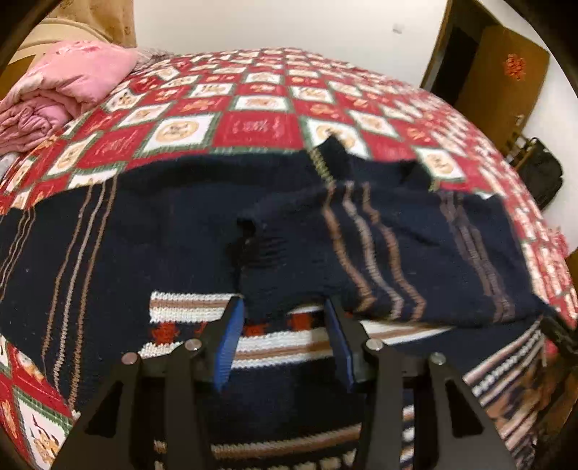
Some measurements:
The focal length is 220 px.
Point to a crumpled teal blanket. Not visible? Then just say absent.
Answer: absent
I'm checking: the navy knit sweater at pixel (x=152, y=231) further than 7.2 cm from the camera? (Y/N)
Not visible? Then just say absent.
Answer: Y
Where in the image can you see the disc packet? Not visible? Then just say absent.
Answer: absent
